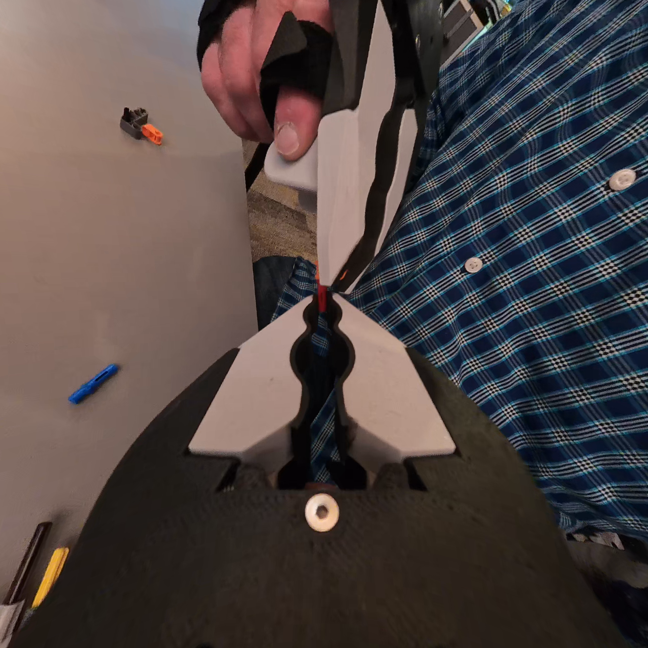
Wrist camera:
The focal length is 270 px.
The scene depth at the grey-orange sub-assy at <140, 125> is 231 mm.
The scene depth at the spot at pixel <330, 634> is 37 mm.
The scene depth at the red pin at <322, 300> is 133 mm.
